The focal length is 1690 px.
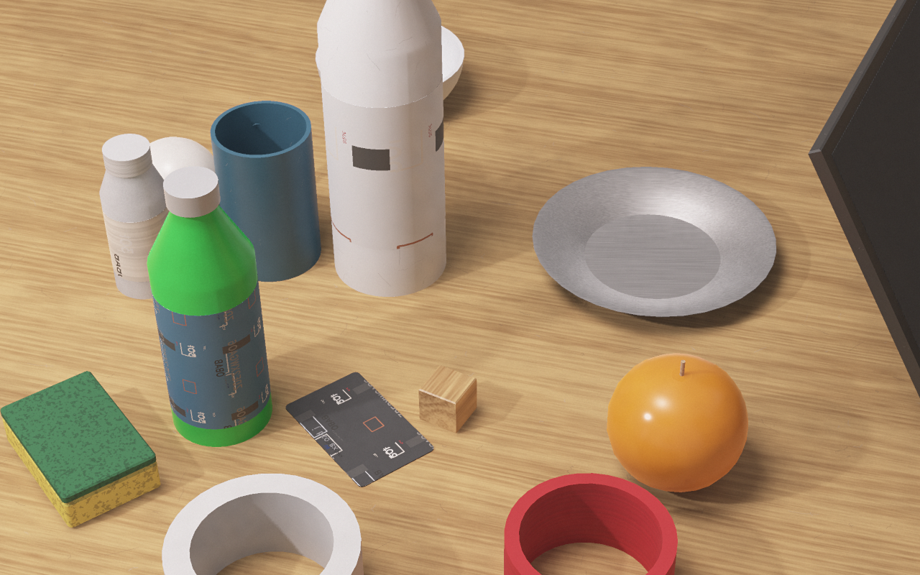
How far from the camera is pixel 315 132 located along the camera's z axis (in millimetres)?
1270

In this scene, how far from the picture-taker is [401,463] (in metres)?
1.00

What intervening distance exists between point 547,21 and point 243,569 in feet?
2.02

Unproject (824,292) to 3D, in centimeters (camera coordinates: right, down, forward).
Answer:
(24.2, 0.4, 112.0)

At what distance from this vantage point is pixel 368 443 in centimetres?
101.5

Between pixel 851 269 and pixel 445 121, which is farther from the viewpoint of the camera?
pixel 445 121

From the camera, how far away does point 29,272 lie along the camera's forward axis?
3.757 ft

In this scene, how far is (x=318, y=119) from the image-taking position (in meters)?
1.28

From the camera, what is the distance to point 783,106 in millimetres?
1290

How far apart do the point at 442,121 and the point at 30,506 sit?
1.129 feet

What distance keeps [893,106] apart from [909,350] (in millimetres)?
148

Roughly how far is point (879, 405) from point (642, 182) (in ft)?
0.82

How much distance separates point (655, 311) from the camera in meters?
1.08

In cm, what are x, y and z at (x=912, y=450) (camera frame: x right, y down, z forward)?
(27.0, 9.7, 100.7)

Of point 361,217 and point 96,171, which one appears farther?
point 96,171

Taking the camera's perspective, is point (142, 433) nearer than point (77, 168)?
Yes

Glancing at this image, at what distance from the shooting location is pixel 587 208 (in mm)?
1175

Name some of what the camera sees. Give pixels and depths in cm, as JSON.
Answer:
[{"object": "mug", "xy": [269, 184], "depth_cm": 108.4}, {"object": "bottle", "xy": [208, 315], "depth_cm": 94.9}]
